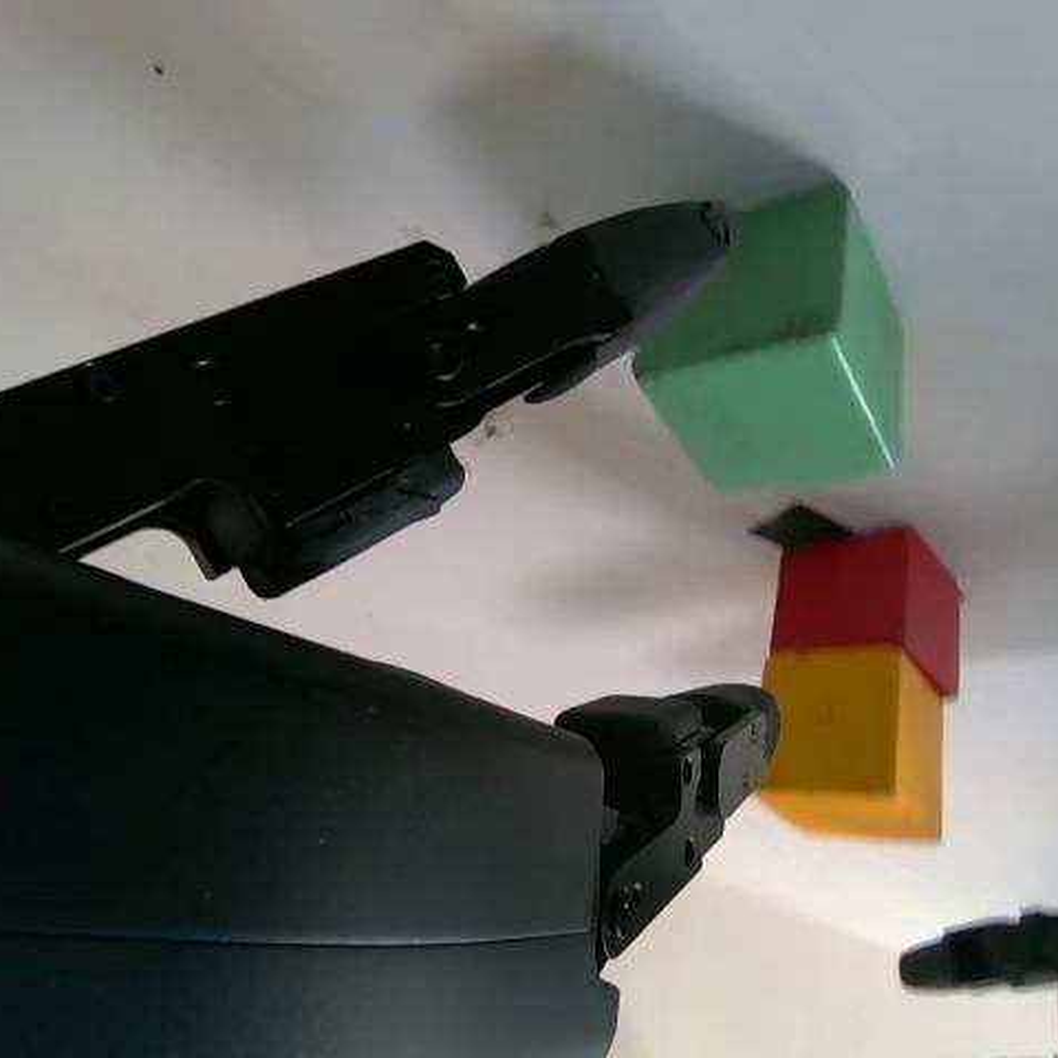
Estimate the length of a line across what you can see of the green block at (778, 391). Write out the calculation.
True span ~ 6.0 cm
Opposite edges: (737, 225), (801, 484)
Apparent span = sqrt((801 - 737)**2 + (484 - 225)**2) = 267 px
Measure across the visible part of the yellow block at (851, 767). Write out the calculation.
True span ~ 5.8 cm
Opposite edges: (848, 835), (858, 650)
Apparent span = sqrt((858 - 848)**2 + (835 - 650)**2) = 185 px
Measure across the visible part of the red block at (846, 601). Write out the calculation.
True span ~ 6.1 cm
Opposite edges: (779, 594), (959, 615)
Apparent span = sqrt((959 - 779)**2 + (615 - 594)**2) = 181 px
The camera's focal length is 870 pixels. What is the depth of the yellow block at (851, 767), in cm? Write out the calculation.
Depth = focal length * true span / apparent span = 870 * 5.8 / 185 = 27.3 cm
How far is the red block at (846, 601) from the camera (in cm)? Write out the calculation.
Depth = focal length * true span / apparent span = 870 * 6.1 / 181 = 29.3 cm
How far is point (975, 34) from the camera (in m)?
0.155
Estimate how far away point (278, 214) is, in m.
0.239
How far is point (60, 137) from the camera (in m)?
0.235
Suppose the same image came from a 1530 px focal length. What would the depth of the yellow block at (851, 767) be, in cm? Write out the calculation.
Depth = focal length * true span / apparent span = 1530 * 5.8 / 185 = 48.0 cm
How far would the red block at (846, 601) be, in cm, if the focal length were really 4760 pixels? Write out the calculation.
Depth = focal length * true span / apparent span = 4760 * 6.1 / 181 = 160.4 cm
